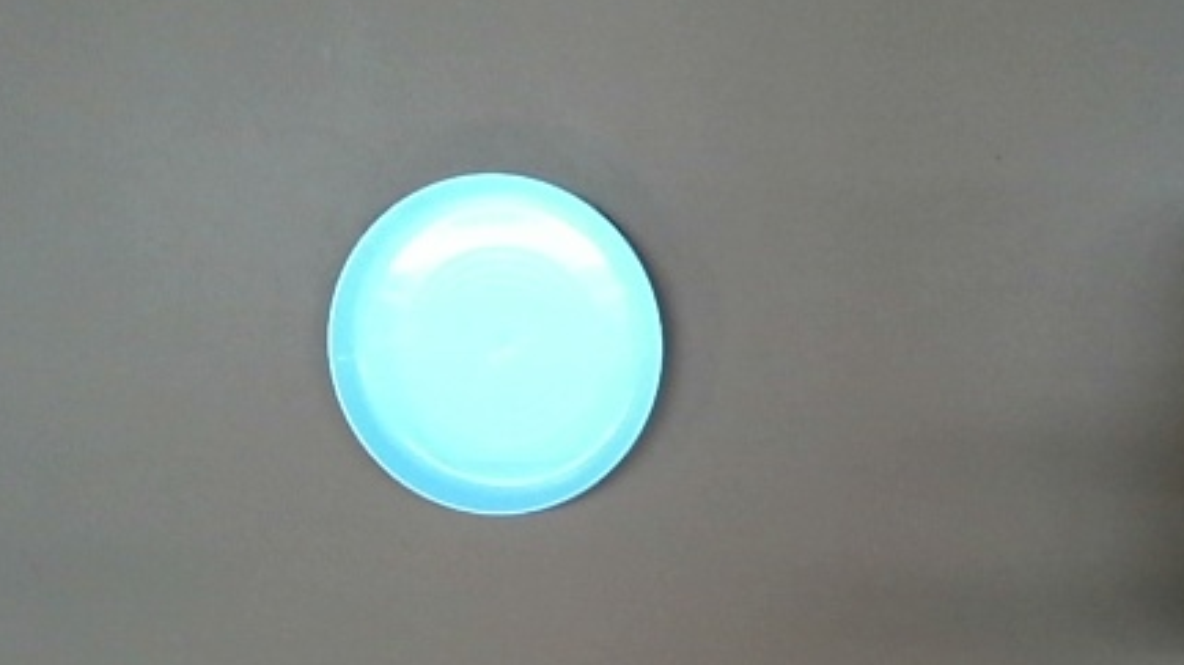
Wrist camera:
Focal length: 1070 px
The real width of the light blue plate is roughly 183mm.
